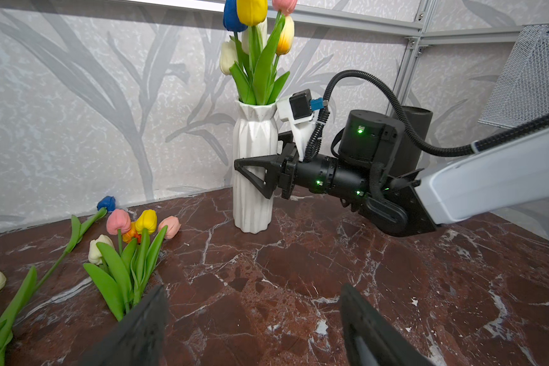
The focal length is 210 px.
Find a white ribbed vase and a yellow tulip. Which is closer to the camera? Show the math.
White ribbed vase: at (255, 129), depth ~ 35.2 cm
Yellow tulip: at (251, 2), depth ~ 25.7 cm
Depths: 25.7 < 35.2
Closer: yellow tulip
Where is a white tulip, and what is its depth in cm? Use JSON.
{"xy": [95, 257], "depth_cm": 34.0}
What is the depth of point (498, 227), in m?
0.485
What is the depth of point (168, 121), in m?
0.497
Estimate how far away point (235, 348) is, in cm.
26.6
